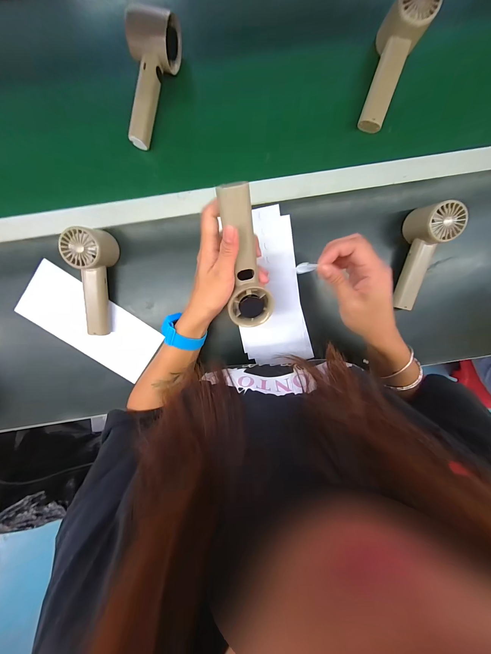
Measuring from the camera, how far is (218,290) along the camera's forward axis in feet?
0.91

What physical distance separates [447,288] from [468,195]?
0.39m

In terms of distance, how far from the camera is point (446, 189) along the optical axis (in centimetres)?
37.2

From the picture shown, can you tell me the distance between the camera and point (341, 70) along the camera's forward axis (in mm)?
372

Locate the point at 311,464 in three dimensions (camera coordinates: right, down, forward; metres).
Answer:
(0.050, 0.105, 0.184)

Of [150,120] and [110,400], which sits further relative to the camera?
[110,400]

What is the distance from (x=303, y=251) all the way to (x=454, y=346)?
62.4 cm

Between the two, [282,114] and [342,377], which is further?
[282,114]

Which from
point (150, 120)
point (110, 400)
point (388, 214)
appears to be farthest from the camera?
point (110, 400)

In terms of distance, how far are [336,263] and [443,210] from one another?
181 millimetres

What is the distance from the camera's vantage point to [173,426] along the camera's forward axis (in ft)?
0.75

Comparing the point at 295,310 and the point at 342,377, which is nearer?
the point at 342,377

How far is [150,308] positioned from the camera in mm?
399

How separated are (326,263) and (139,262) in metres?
0.29

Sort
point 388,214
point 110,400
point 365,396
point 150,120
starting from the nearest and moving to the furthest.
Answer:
point 365,396, point 150,120, point 388,214, point 110,400

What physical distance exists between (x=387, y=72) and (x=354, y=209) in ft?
0.58

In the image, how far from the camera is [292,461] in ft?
0.62

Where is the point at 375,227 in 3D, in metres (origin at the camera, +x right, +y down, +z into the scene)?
(0.210, -0.161, 0.392)

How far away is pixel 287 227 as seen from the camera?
0.39 metres

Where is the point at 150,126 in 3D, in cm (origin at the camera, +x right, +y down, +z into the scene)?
(-13.7, -29.1, 35.0)

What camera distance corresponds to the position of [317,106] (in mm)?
409

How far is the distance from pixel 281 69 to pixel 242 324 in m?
0.43

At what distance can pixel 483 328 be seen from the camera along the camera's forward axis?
614 millimetres
